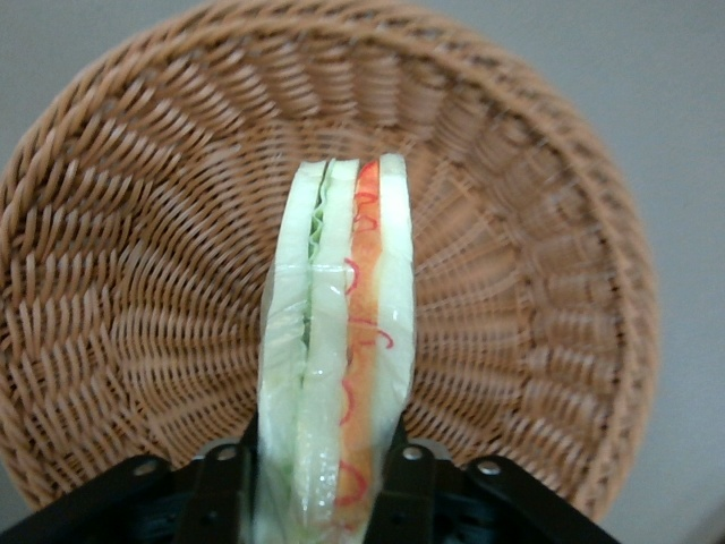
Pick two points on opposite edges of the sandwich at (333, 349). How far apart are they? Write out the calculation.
Actual span ≈ 4.6 cm
Opposite edges: (261, 346), (414, 353)
Span in the image = sqrt((414 - 261)^2 + (353 - 346)^2) = 153 px
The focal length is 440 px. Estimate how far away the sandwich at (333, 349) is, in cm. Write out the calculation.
Depth = focal length * actual span / span in the image = 440 * 4.6 / 153 = 13.2 cm
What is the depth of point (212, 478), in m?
0.105
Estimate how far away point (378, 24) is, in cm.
16.5
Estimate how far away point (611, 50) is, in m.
0.220
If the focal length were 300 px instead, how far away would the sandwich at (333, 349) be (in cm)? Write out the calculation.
Depth = focal length * actual span / span in the image = 300 * 4.6 / 153 = 9.0 cm
